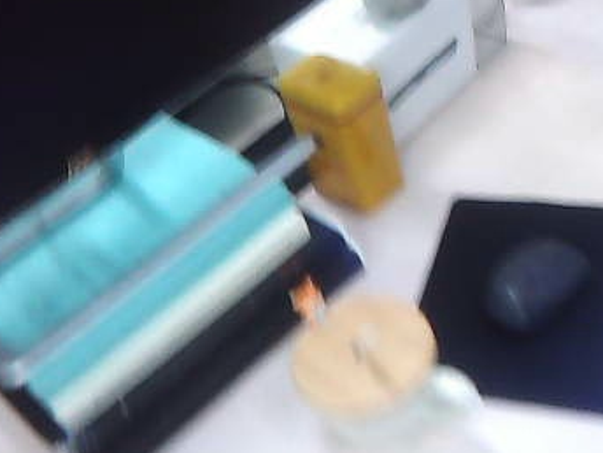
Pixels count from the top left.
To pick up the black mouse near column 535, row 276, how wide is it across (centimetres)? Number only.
6.6
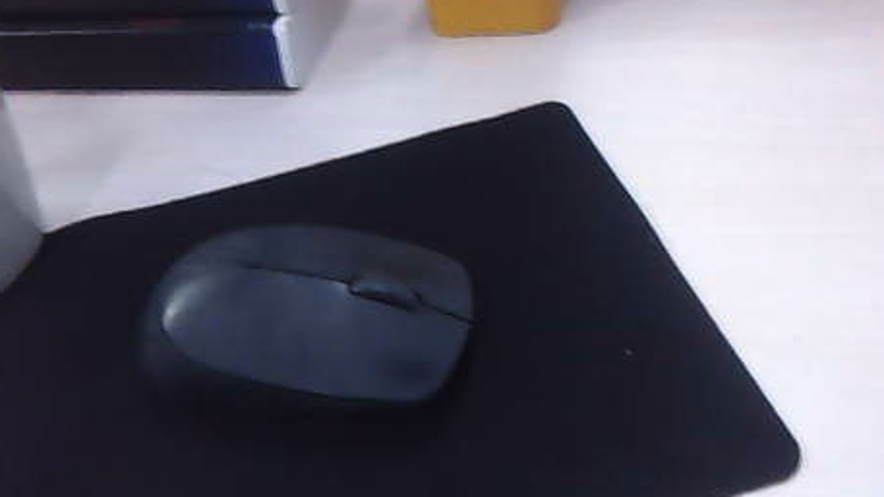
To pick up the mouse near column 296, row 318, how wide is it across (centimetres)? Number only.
5.5
